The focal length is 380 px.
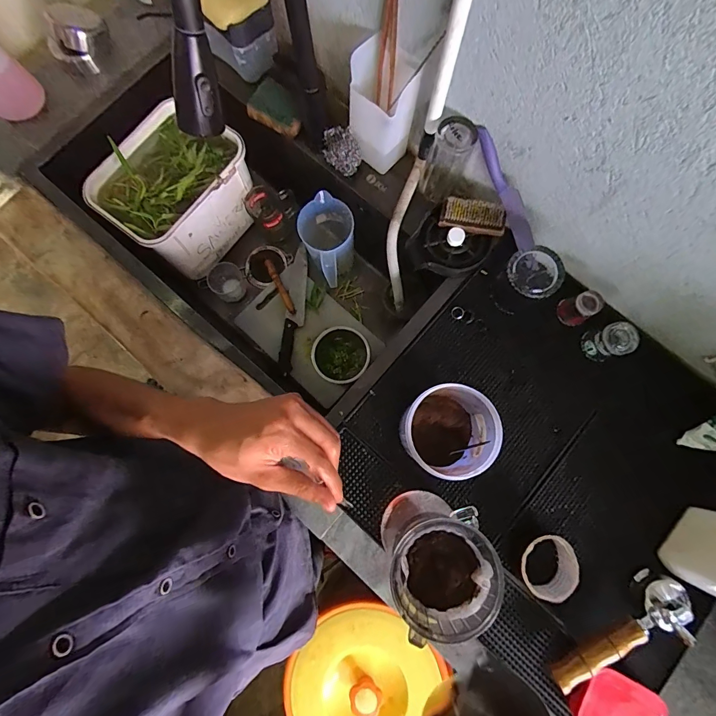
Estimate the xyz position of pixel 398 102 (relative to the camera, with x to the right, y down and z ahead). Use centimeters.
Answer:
(5.9, -37.4, 56.0)

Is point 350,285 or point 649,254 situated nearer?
point 649,254

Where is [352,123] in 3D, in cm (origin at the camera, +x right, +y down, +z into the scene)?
(-0.8, -38.8, 63.4)

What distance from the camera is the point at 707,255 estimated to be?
471mm

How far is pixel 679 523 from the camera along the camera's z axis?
56.9 centimetres

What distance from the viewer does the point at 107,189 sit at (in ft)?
2.276

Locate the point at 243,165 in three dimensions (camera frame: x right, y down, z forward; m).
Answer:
(-0.219, -0.369, 0.732)

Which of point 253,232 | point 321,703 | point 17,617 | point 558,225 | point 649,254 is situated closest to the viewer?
point 17,617

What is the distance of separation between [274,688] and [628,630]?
1235mm

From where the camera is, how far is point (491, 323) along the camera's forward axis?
64.1 cm

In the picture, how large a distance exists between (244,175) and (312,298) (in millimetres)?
275

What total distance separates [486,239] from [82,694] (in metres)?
0.695

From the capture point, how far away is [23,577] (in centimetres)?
23.0

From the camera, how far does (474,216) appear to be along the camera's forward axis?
62.6cm

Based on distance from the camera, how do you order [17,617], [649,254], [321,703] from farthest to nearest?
[321,703] → [649,254] → [17,617]

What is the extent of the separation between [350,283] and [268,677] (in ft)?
4.393

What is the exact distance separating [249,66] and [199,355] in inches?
21.00

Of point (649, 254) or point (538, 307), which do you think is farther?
point (538, 307)

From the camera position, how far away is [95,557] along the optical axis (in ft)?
0.916

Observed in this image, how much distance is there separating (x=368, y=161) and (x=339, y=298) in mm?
296

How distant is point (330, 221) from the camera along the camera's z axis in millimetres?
810

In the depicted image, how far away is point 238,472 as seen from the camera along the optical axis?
0.319m

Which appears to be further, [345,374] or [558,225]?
[345,374]
